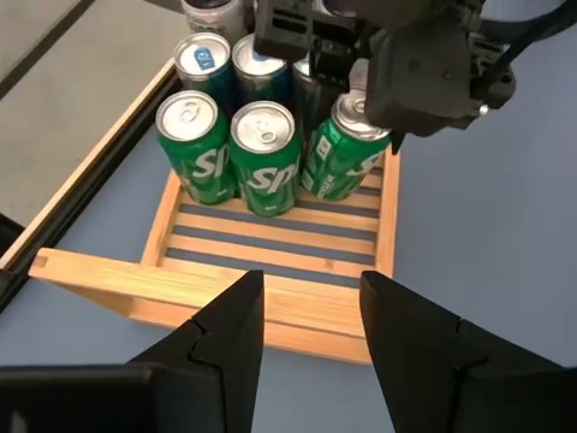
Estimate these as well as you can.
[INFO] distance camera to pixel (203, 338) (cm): 6.6
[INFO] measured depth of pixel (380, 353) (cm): 9.1
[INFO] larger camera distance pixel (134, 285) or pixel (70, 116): pixel (70, 116)
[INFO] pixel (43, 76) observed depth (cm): 170.1
